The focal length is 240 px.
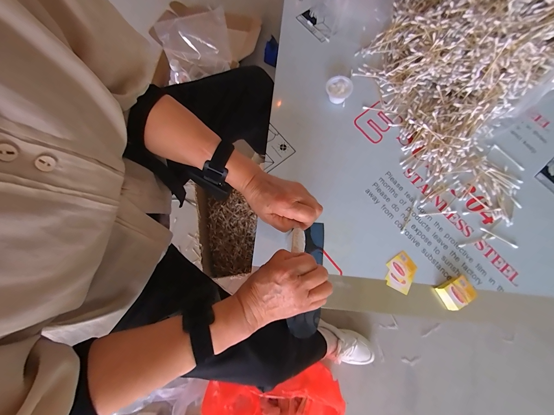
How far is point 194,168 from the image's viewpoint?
14.98 inches

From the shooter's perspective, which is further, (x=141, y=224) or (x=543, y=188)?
(x=543, y=188)

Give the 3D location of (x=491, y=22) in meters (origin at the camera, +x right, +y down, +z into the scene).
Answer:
(0.355, -0.307, 0.396)

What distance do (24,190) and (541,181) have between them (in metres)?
0.768

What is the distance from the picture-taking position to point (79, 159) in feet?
0.639

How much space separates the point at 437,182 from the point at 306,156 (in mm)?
260

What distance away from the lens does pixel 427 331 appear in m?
0.814

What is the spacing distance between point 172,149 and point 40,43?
164mm

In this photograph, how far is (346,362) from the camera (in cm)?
74.3

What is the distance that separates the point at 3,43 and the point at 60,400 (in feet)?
0.866

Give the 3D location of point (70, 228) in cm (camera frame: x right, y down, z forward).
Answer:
(-17.1, 1.7, 19.7)

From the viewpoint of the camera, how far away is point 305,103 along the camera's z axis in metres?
0.516

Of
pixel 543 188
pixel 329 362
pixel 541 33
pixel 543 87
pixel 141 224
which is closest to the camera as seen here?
pixel 141 224

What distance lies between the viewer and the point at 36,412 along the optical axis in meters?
0.180

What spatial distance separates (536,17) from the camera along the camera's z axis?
379 mm

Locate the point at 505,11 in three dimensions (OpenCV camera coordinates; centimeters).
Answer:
(38.0, -32.7, 39.7)

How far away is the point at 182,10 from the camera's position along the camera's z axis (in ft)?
3.454

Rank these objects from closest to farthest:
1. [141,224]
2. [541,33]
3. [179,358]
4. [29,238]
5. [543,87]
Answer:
[29,238] → [179,358] → [141,224] → [541,33] → [543,87]

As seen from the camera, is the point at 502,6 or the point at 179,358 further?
the point at 502,6

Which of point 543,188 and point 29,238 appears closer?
point 29,238

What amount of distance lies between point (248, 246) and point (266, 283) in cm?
53.8

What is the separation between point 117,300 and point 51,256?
152mm

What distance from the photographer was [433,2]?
50.4cm
